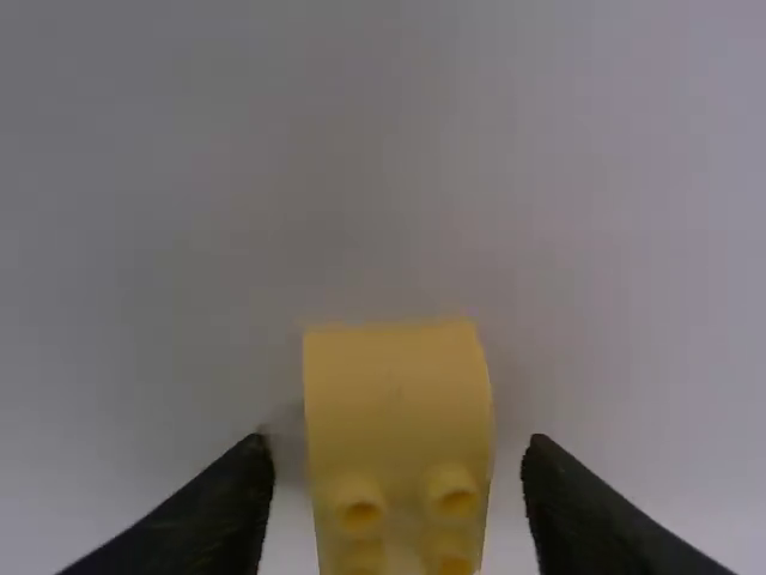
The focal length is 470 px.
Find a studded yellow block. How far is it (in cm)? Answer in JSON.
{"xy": [397, 413], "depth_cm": 7.5}
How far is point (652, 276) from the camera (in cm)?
9.7
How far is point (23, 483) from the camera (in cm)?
9.4
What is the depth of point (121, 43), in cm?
6.7
